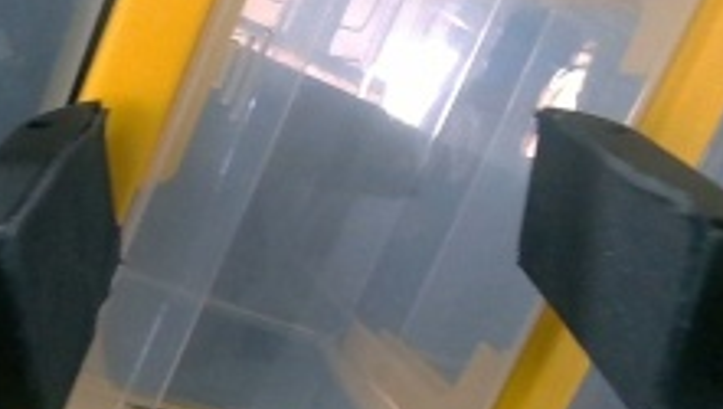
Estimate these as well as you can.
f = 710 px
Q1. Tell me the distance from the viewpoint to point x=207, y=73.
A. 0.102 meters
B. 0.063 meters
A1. A

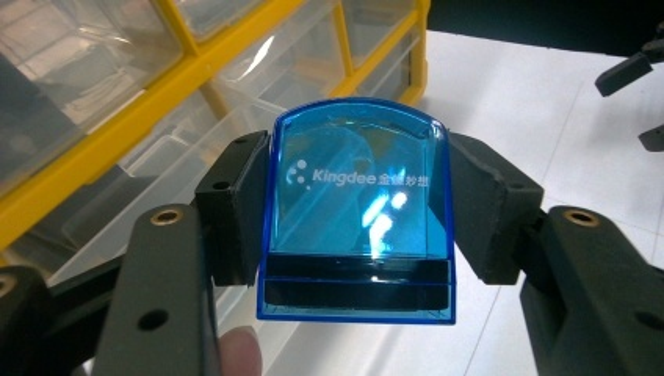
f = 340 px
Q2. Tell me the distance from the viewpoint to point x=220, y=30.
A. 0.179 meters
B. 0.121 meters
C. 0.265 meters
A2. A

